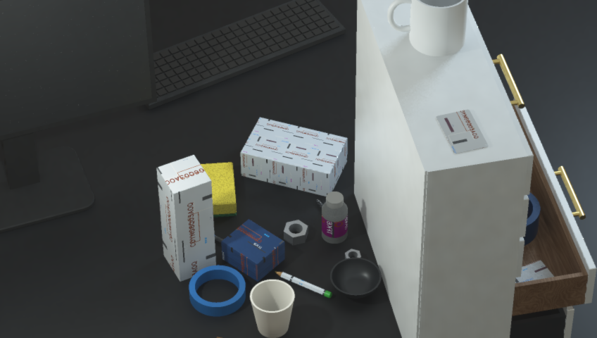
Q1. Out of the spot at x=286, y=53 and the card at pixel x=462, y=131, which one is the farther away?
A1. The spot at x=286, y=53.

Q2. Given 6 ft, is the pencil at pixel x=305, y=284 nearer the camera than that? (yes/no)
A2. No.

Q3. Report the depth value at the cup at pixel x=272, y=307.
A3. 10.8 ft.

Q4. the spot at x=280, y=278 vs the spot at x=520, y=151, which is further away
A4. The spot at x=280, y=278.

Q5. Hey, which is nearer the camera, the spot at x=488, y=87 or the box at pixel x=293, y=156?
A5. The spot at x=488, y=87.

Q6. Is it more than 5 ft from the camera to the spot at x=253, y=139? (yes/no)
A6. Yes.

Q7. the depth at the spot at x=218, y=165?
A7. 11.5 ft.

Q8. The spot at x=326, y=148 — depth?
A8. 11.5 ft.

